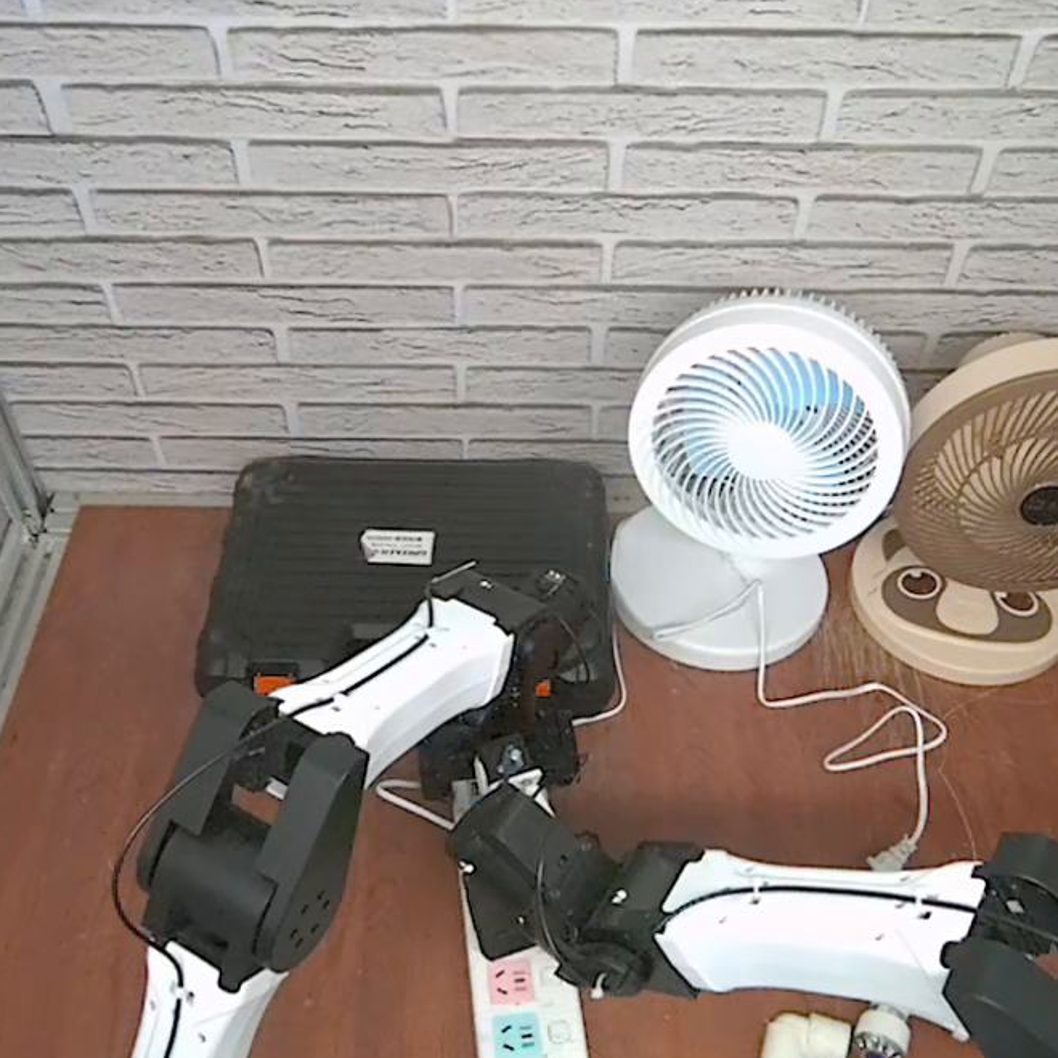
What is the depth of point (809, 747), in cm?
104.6
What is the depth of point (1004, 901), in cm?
52.8
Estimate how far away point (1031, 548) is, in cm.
98.0
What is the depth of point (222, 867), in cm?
58.6
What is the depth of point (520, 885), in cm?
70.1
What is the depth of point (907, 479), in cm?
93.4
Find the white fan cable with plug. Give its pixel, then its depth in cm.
(899, 853), 93.7 cm
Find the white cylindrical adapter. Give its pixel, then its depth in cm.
(793, 1045), 84.7 cm
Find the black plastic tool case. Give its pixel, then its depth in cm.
(307, 556), 108.1 cm
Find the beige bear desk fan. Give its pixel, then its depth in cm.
(1037, 474), 92.3 cm
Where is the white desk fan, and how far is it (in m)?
(758, 453), 0.934 m
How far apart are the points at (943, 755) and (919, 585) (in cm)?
17.9
